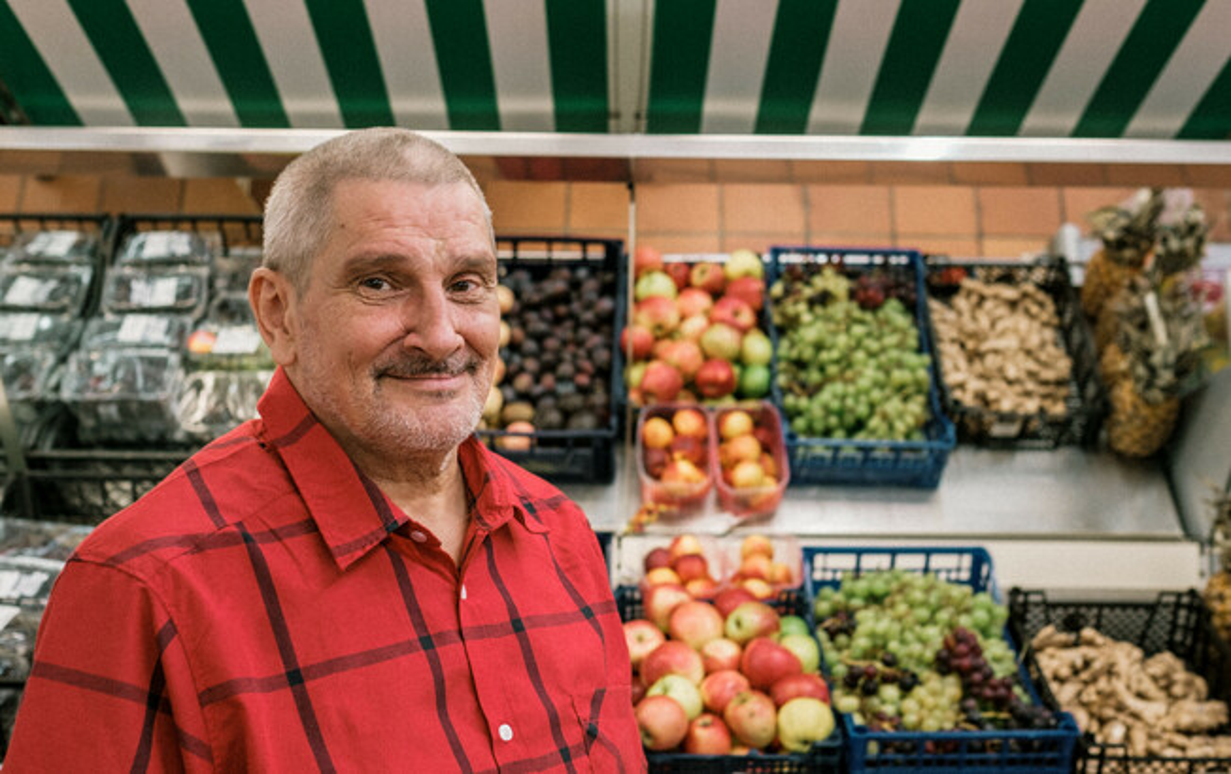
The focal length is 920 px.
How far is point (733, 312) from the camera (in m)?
3.256
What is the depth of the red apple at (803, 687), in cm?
227.3
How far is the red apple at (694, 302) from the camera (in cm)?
334.0
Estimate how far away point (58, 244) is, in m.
3.088
